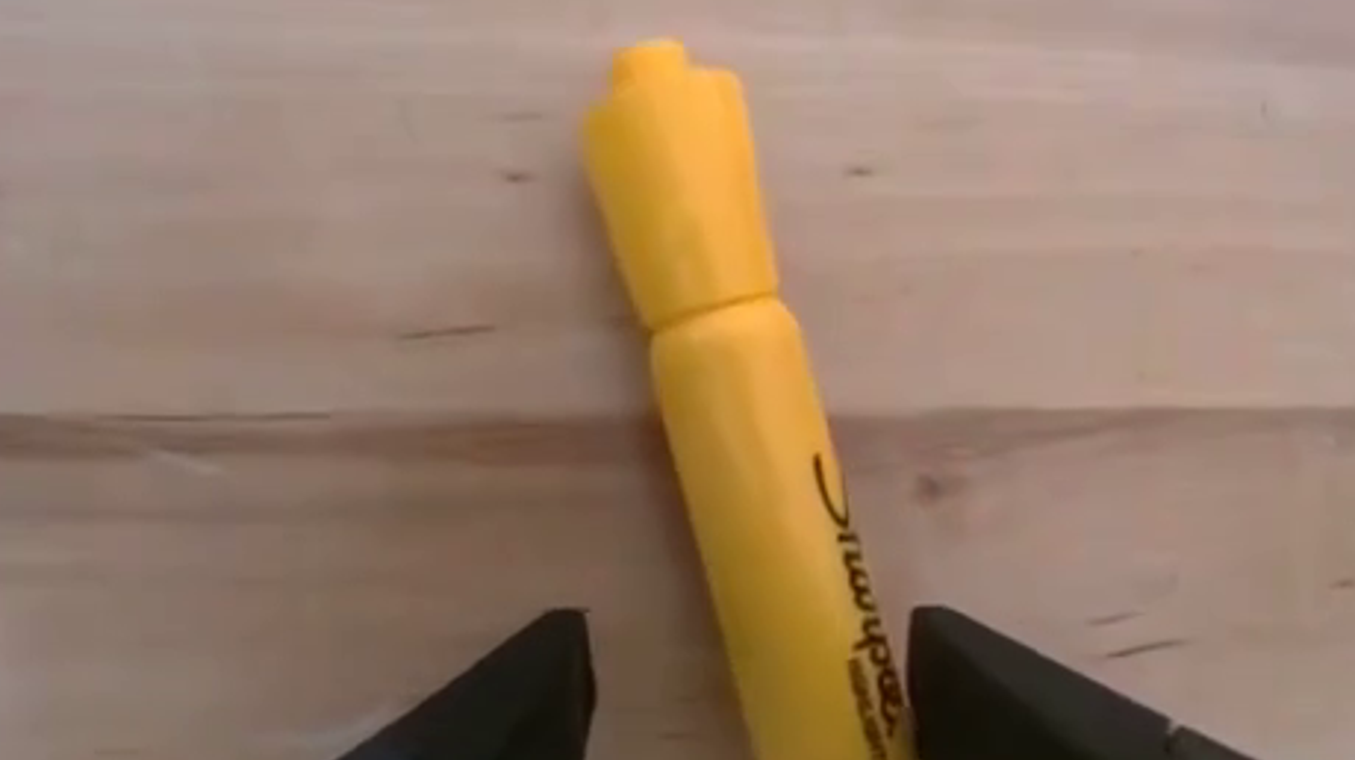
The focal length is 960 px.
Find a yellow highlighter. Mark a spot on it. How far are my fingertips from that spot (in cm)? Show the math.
Where the fingertips would meet: at (756, 659), depth ≈ 11.0 cm
Yellow highlighter: at (785, 543), depth ≈ 9.6 cm
Ahead = object depth - fingertip depth = 9.6 - 11.0 = -1.4 cm
Right of the fingertips ≈ 0.2 cm
Down from the fingertips ≈ -1.4 cm
Distance = sqrt(ahead^2 + right^2 + down^2) = sqrt((-1.4)^2 + 0.2^2 + (-1.4)^2) = 2.0 cm
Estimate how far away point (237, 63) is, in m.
0.101
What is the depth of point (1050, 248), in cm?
12.1
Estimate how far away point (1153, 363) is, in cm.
12.5
